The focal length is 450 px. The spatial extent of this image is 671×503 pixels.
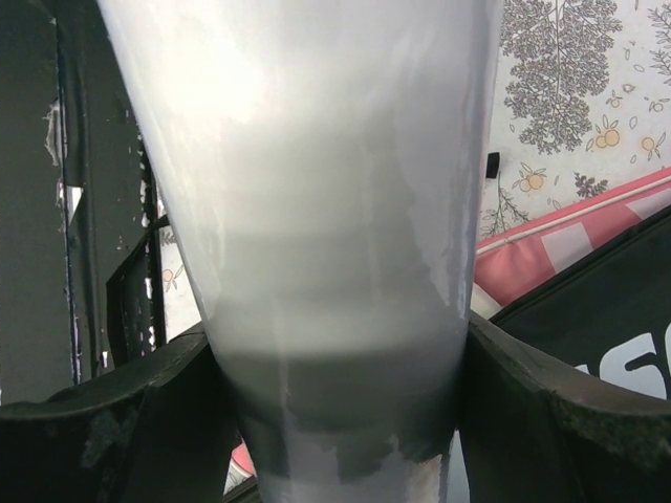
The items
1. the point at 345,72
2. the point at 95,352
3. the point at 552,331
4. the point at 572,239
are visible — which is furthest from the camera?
the point at 95,352

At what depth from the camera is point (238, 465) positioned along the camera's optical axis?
0.967 feet

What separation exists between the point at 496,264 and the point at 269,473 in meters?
0.222

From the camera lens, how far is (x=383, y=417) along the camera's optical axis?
0.093m

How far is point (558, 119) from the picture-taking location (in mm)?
308

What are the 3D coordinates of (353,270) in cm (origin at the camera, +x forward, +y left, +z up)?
(7.3, -0.3, -0.3)

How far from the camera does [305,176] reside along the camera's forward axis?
0.064 metres

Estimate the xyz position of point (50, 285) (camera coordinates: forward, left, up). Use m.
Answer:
(0.336, 0.209, -0.025)

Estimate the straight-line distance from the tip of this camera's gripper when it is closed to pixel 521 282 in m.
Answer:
0.181

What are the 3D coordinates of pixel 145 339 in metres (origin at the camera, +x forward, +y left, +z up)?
(0.327, 0.136, -0.063)

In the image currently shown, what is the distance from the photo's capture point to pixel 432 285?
0.266 ft

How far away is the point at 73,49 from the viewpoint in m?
0.351

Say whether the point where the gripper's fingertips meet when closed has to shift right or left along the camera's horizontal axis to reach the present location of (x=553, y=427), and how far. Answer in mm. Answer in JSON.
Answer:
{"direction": "right", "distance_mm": 30}

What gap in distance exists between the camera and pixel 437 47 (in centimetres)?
6.0

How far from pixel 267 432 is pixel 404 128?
0.072 metres

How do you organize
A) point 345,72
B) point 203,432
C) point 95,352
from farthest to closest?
point 95,352
point 203,432
point 345,72

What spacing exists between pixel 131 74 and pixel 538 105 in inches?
12.12

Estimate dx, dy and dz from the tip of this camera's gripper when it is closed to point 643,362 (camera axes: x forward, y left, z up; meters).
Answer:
(0.111, -0.179, -0.046)

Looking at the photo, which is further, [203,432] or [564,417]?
[203,432]

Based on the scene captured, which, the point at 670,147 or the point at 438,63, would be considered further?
the point at 670,147

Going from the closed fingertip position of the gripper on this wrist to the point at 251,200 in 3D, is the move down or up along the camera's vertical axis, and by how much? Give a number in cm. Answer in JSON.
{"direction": "up", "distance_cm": 2.7}

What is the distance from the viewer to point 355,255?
0.235 ft

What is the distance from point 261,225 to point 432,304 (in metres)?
0.035

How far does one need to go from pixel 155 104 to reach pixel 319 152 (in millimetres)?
25

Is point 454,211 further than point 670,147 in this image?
No

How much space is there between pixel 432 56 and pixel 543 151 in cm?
28.3

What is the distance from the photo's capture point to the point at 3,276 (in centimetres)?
34.1
